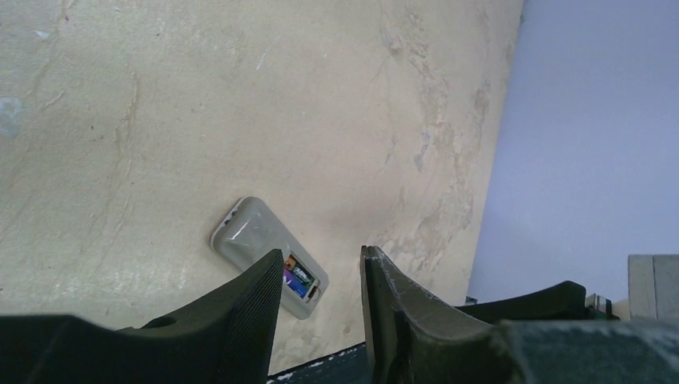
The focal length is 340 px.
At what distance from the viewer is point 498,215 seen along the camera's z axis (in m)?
0.783

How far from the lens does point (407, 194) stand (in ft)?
1.548

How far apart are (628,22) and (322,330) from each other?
2.758ft

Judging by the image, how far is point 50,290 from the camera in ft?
0.583

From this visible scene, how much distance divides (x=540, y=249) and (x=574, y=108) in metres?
0.308

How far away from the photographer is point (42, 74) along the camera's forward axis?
0.535 feet

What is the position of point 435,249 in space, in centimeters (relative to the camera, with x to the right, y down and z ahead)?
(15.4, 9.2, 58.2)

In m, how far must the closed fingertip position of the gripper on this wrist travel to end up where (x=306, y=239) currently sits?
0.182

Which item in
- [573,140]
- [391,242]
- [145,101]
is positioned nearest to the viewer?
[145,101]

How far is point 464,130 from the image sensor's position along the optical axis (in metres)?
0.603

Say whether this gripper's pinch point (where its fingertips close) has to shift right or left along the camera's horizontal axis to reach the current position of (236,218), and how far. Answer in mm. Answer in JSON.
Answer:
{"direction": "left", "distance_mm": 69}

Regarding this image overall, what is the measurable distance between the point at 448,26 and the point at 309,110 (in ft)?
1.032

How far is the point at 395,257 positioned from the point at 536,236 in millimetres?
427

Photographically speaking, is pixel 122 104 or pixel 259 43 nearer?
pixel 122 104

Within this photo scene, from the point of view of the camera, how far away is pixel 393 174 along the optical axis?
0.435 metres

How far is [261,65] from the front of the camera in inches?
10.15

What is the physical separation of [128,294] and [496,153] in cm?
78.5

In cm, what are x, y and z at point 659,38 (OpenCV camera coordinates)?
(60.4, -30.2, 65.5)

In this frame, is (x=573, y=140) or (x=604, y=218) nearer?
(x=604, y=218)

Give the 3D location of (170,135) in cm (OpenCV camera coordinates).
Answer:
(-10.9, -3.7, 21.3)

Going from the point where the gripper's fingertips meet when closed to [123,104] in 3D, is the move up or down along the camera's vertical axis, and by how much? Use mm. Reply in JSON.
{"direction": "up", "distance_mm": 75}

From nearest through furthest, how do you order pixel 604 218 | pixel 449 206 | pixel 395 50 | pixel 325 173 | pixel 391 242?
1. pixel 325 173
2. pixel 395 50
3. pixel 391 242
4. pixel 449 206
5. pixel 604 218

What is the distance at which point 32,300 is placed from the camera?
6.79 inches

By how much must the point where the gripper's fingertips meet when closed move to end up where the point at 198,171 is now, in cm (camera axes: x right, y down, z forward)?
(-9.1, -4.0, 8.4)

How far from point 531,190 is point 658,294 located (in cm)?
66.9

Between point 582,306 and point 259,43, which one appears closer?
point 582,306

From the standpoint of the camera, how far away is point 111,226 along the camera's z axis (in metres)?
0.195
